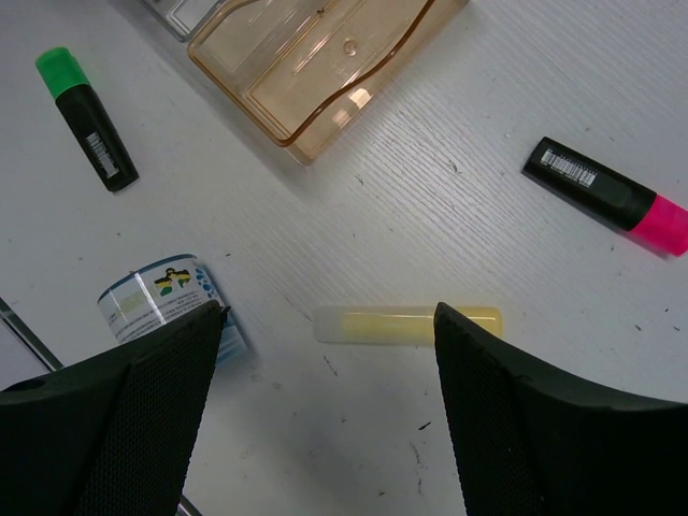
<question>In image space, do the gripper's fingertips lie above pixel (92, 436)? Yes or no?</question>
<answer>yes</answer>
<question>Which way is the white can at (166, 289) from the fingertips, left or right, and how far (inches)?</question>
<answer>left 3.7</answer>
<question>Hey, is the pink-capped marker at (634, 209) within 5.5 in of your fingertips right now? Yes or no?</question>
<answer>no</answer>
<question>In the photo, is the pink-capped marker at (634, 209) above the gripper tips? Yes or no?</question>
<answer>yes</answer>
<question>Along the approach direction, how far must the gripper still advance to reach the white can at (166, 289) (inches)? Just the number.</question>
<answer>2.2</answer>
